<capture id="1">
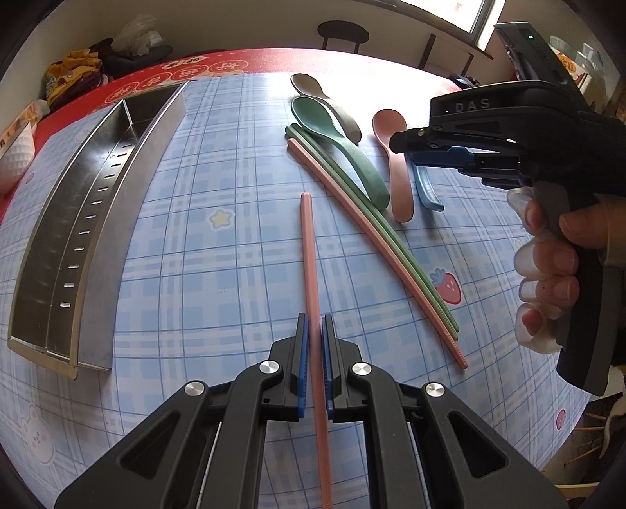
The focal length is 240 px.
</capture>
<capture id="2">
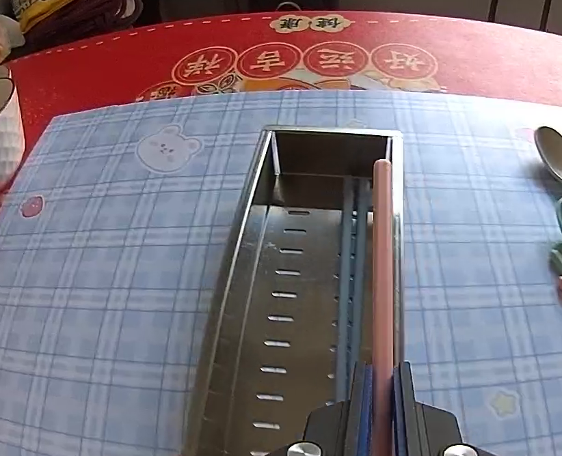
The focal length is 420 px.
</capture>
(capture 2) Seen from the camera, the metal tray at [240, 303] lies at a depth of 238 millimeters.
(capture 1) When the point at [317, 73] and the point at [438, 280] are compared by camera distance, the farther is the point at [317, 73].
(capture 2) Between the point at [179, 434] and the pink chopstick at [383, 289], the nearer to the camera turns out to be the pink chopstick at [383, 289].
